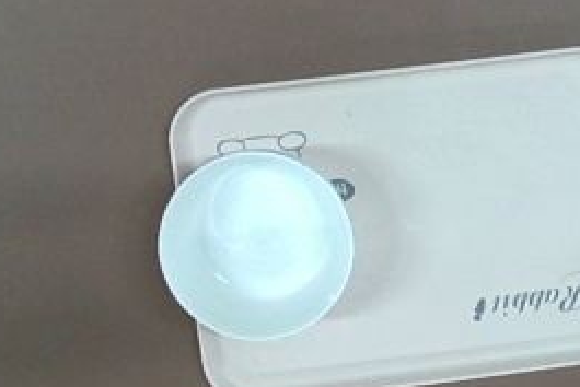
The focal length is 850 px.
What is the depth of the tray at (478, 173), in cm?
59.6
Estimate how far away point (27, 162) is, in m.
0.567
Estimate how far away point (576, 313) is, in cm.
59.4
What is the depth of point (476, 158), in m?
0.576
